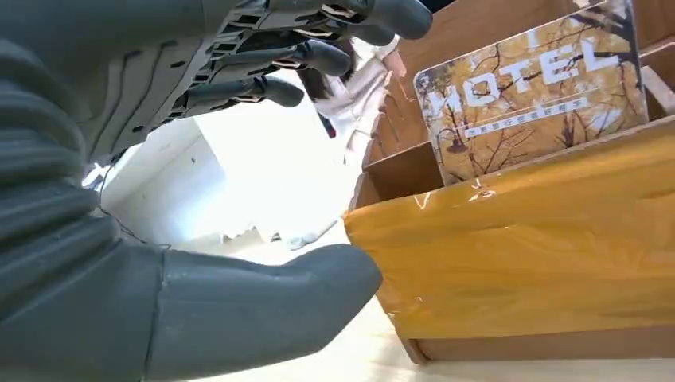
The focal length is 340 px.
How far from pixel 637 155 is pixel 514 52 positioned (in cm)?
4.0

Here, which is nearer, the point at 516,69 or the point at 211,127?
the point at 516,69

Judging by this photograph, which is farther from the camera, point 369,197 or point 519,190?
point 369,197

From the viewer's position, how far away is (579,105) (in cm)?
9.0

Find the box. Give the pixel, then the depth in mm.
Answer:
(525,255), 104 mm

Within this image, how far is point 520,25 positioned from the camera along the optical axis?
8.95 inches

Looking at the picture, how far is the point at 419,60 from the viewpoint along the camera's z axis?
259 mm

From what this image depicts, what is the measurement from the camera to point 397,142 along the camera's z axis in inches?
7.44

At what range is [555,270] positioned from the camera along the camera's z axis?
0.10 metres

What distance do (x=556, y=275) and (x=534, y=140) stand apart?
42 mm

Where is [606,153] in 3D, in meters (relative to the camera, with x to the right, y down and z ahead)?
(0.068, -0.010, 0.087)

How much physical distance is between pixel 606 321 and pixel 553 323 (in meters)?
0.01

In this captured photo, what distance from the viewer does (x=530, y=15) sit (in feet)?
0.73

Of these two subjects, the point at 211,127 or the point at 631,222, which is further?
the point at 211,127

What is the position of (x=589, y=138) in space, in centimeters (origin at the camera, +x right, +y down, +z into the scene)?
(6.7, -1.5, 9.2)

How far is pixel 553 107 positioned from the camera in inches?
3.66

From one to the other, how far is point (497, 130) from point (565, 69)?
23 mm

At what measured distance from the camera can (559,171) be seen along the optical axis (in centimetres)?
9.2
